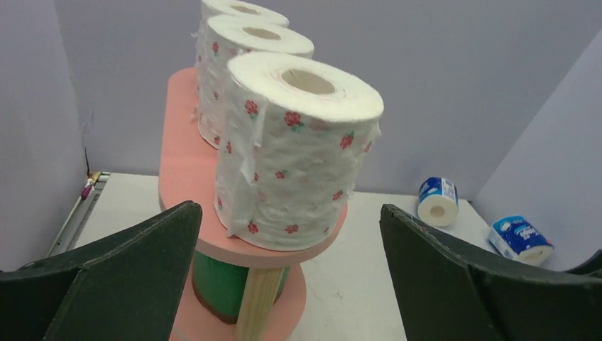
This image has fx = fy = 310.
the wooden post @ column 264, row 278 ahead of fingertips along the approach axis: 1.3 cm
the roll @ column 304, row 109 ahead of fingertips along the approach axis: 5.4 cm
the wooden post L-R distance from jaws: 2.4 cm to the left
lateral move to align with the roll @ column 304, row 109: 0.7 cm to the right
